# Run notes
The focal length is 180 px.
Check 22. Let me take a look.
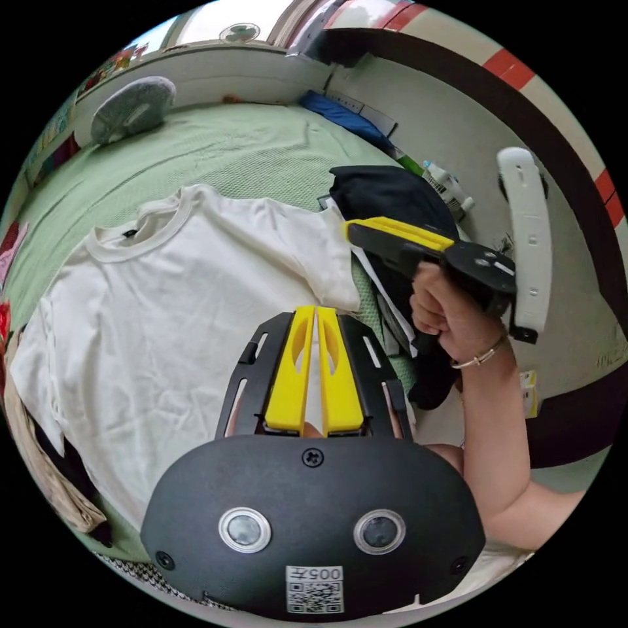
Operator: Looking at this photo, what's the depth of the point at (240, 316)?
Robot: About 25.6 cm
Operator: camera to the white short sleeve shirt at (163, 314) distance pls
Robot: About 21.6 cm
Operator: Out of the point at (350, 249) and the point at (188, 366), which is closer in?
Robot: The point at (188, 366)
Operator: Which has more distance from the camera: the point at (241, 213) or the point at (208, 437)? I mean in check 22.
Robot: The point at (241, 213)
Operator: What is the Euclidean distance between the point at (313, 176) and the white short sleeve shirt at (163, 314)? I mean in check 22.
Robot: About 49.9 cm
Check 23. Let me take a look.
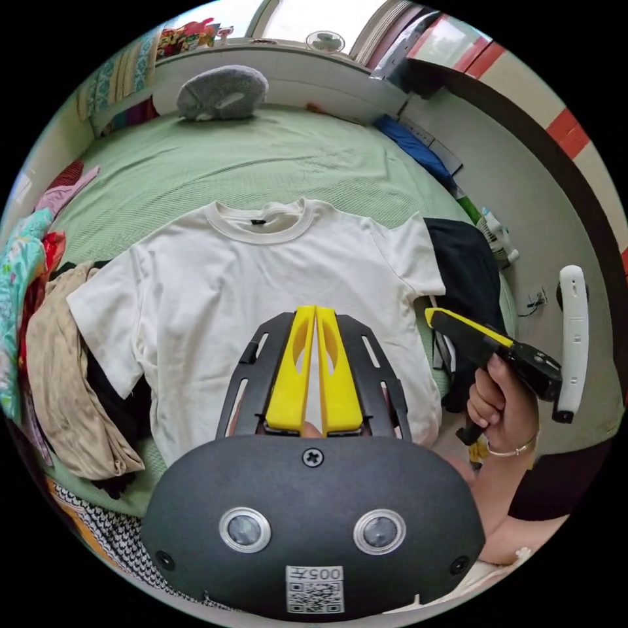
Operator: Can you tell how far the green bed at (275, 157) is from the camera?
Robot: About 49.3 cm
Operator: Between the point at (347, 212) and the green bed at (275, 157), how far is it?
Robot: About 36.0 cm
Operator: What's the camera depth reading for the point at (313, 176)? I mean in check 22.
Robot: About 43.2 cm
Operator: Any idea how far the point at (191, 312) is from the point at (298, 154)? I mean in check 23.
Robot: About 69.2 cm
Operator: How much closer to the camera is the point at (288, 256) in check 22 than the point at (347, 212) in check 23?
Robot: 16.5 cm
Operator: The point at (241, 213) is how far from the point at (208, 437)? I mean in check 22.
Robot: About 38.8 cm
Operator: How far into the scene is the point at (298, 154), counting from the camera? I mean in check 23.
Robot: About 53.9 cm
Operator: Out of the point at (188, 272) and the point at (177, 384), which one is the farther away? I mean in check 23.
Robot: The point at (188, 272)
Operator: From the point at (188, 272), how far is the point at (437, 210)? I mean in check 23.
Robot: About 100.3 cm
